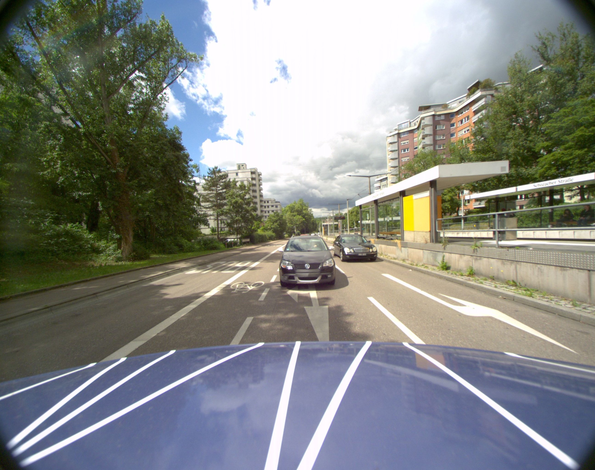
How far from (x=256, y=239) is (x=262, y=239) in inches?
214

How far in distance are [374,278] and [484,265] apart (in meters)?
3.03

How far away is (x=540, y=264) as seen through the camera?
4.24 metres

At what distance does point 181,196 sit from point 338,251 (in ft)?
39.5

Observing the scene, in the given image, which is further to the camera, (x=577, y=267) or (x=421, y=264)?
(x=421, y=264)

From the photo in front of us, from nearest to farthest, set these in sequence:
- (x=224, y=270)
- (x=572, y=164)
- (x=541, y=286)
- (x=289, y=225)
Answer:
(x=541, y=286), (x=224, y=270), (x=572, y=164), (x=289, y=225)

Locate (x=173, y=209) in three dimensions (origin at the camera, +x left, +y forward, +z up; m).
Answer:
(9.02, 15.03, 1.97)

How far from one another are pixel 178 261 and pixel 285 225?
142 feet

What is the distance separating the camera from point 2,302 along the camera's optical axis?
5.29 metres

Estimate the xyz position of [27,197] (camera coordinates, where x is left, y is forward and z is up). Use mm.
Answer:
(19064, 14710, 2774)

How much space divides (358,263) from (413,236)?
3.13 metres

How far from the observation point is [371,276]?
7805mm

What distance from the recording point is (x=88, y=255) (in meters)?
12.0

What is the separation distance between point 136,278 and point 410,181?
11786mm

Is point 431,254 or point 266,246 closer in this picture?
point 431,254

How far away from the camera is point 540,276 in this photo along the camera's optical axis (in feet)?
13.9

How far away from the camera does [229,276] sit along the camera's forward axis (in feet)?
28.6

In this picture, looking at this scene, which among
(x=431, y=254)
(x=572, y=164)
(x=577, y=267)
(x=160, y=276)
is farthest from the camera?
(x=572, y=164)

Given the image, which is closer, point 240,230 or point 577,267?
point 577,267

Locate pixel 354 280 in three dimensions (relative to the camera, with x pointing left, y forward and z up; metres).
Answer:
(-1.97, 7.35, -1.50)

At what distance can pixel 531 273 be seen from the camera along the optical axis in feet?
14.4

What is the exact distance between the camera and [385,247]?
11979 mm

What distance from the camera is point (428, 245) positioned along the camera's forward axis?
26.2 ft
